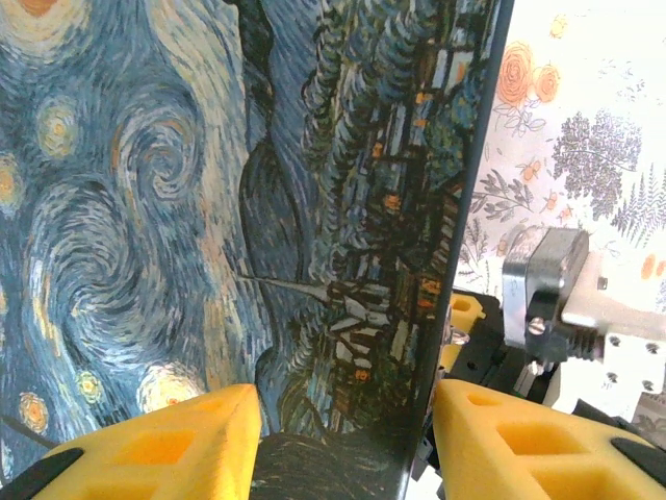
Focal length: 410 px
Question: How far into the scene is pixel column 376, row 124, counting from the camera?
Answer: It's roughly 7.5cm from the lens.

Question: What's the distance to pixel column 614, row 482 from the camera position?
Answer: It's about 5.6cm away.

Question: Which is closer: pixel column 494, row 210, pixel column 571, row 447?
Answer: Pixel column 571, row 447.

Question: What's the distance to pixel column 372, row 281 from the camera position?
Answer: About 8.1cm.

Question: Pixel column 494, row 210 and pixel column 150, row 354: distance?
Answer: Best guess: 26.9cm.

